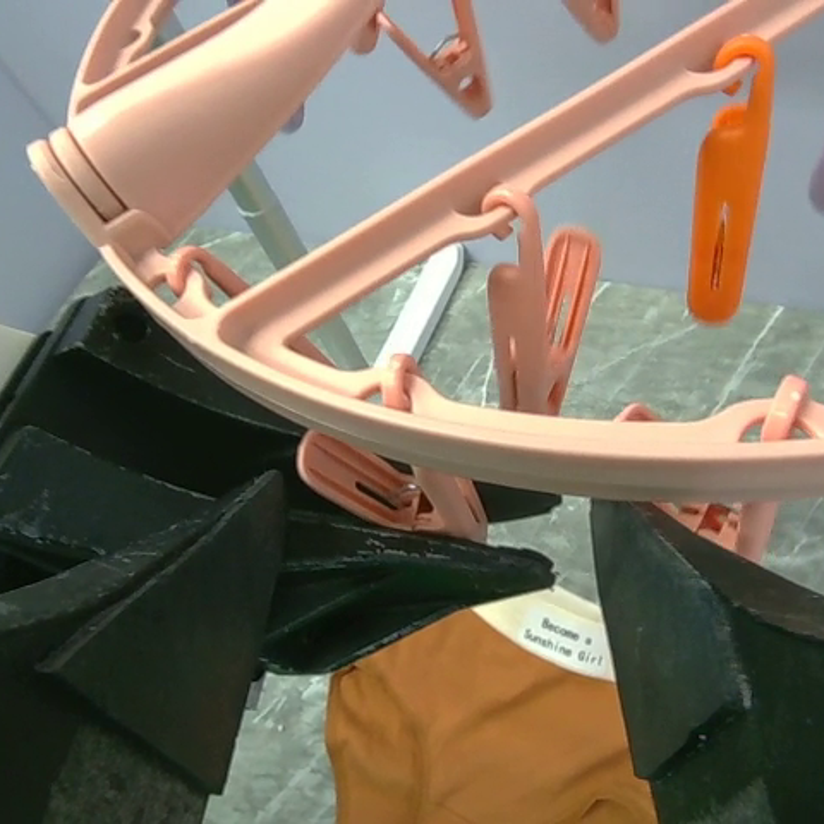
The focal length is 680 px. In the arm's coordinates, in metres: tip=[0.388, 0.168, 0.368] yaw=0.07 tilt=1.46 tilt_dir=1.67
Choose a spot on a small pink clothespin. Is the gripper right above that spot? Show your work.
Small pink clothespin: at (419, 514)
Where the gripper would land: (433, 492)
Gap right in the picture ≈ -0.008 m
Gap up in the picture ≈ 0.002 m
Picture right, in the arm's axes = (cos(yaw), sin(yaw)) = (cos(0.07), sin(0.07)) = (0.998, 0.070)
Picture up, in the arm's axes = (-sin(yaw), cos(yaw)) = (-0.070, 0.998)
Move = gap right × picture right + gap up × picture up = -0.008 × (0.998, 0.070) + 0.002 × (-0.070, 0.998) = (-0.008, 0.001) m
Goal = tip + move = (0.388, 0.168) + (-0.008, 0.001) = (0.380, 0.169) m
Distance to move = √((-0.008)² + 0.001²) = 0.008 m
Lined up (within 0.02 m)? 0.008 < 0.02, so yes
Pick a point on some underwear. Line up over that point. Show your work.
Underwear: at (454, 728)
Where the gripper would land: (433, 492)
Gap right in the picture ≈ -0.089 m (measured in the arm's xy plane; from this camera angle, the point appears right of the landing spot)
Gap up in the picture ≈ 0.003 m
Picture right, in the arm's axes = (cos(yaw), sin(yaw)) = (cos(0.07), sin(0.07)) = (0.998, 0.070)
Picture up, in the arm's axes = (-sin(yaw), cos(yaw)) = (-0.070, 0.998)
Move = gap right × picture right + gap up × picture up = -0.089 × (0.998, 0.070) + 0.003 × (-0.070, 0.998) = (-0.089, -0.003) m
Goal = tip + move = (0.388, 0.168) + (-0.089, -0.003) = (0.299, 0.165) m
Distance to move = √((-0.089)² + (-0.003)²) = 0.089 m
Already lined up (within 0.02 m)? 0.089 ≥ 0.02, so no
